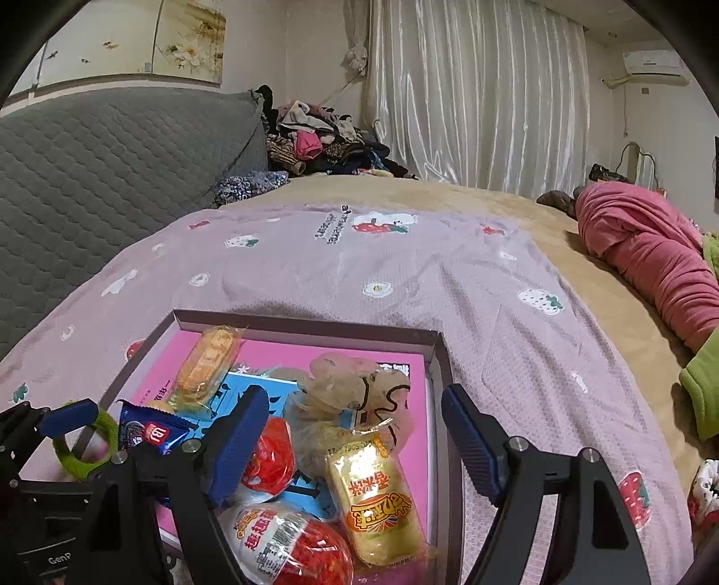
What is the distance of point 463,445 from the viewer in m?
0.087

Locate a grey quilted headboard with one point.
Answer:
[112,157]

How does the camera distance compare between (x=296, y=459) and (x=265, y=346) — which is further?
(x=265, y=346)

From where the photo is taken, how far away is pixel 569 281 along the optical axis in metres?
0.400

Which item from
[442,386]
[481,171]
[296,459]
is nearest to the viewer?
[296,459]

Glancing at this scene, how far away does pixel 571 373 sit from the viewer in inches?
8.74

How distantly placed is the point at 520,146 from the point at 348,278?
8.179 ft

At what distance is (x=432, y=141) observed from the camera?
185.2 centimetres

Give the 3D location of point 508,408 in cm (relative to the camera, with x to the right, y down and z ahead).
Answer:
(13.0, 8.1, 20.3)

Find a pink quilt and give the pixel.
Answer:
[647, 243]

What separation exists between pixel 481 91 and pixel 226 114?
6.553 ft

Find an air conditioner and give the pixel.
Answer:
[651, 68]

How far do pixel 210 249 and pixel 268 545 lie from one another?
502 mm

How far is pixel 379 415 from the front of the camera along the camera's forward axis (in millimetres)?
170

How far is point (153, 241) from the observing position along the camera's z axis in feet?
1.703

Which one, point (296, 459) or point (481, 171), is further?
point (481, 171)

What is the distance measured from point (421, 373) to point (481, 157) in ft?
7.841

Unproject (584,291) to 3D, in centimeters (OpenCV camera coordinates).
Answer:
(40.8, -4.1, 37.0)

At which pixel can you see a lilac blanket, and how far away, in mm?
(404,287), 344 mm

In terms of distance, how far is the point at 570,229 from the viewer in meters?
0.739

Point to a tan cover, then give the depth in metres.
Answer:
[471,203], 0.873 metres

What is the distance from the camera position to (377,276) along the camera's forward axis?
1.216ft
